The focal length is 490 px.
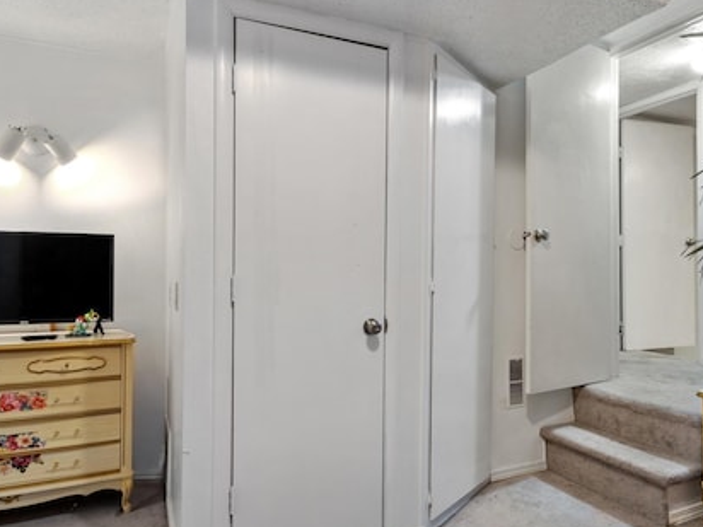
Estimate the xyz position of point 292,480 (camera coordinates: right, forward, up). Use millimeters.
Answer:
(-224, 1902, -845)

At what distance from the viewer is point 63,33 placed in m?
2.89

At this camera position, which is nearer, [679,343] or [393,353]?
[393,353]

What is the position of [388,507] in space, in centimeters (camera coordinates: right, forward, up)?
(16, 203, -103)

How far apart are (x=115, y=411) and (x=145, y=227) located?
111cm

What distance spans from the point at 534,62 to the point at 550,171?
0.64 metres

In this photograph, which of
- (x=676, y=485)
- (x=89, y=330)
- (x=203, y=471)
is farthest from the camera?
(x=89, y=330)

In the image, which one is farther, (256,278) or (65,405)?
(65,405)

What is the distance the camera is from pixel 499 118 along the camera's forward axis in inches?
111

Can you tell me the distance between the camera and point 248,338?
187 cm

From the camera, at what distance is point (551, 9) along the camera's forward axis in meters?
1.95

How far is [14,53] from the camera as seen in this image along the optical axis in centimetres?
295

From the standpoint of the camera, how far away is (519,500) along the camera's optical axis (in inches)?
95.8

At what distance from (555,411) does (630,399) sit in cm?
44

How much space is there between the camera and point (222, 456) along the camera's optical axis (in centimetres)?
181

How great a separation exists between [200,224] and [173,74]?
0.99m

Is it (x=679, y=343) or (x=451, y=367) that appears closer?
(x=451, y=367)

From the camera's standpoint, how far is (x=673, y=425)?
2377mm

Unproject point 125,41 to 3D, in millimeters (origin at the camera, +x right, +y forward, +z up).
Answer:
(-1265, 2969, 1245)

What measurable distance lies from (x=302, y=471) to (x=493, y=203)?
5.48ft

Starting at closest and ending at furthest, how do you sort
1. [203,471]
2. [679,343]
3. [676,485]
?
[203,471], [676,485], [679,343]

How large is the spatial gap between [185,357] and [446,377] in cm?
115

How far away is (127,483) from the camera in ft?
8.25
